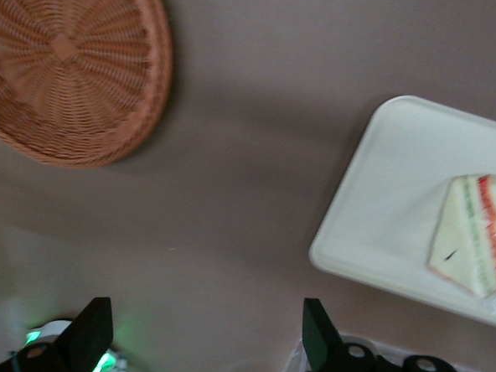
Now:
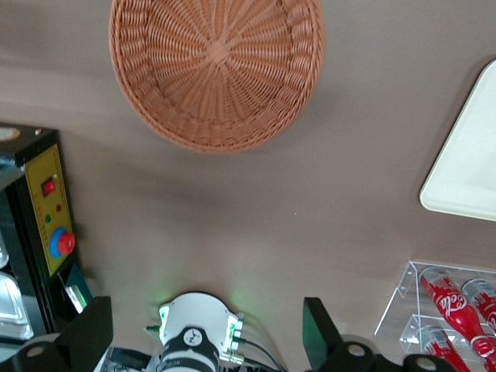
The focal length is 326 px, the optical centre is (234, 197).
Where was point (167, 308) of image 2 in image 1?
[36, 334]
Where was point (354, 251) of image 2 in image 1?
[242, 303]
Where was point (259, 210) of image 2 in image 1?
[131, 239]
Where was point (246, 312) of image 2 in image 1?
[130, 351]
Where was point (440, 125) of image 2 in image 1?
[331, 168]
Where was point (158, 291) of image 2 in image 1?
[29, 313]
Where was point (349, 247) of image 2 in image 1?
[236, 297]
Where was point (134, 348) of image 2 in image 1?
hidden
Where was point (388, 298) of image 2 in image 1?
[282, 364]
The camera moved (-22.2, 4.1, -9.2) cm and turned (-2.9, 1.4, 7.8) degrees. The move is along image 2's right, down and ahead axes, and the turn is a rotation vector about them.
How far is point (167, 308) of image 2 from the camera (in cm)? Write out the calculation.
In image 1: (36, 334)
Lens distortion: small
Without the rotation = (36, 334) rotated by (2.9, -1.4, -7.8) degrees = (49, 343)
Shift in x = 49 − 167 = -118 px
Pixels from centre = 49 − 234 = -185 px
Depth = (focal length × move right − pixels from centre × move ahead) / shift = (326 × (-22.2) − (-185) × (-9.2)) / (-118) = (-7237.2 − 1702) / (-118) = -8939.2 / (-118) = 75.8 cm
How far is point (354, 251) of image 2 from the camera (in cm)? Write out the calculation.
In image 1: (242, 303)
Lens distortion: small
Without the rotation = (242, 303) rotated by (2.9, -1.4, -7.8) degrees = (247, 284)
Shift in x = 247 − 354 = -107 px
Pixels from centre = 247 − 234 = 13 px
Depth = (focal length × move right − pixels from centre × move ahead) / shift = (326 × (-22.2) − 13 × (-9.2)) / (-107) = (-7237.2 − (-119.6)) / (-107) = -7117.6 / (-107) = 66.5 cm
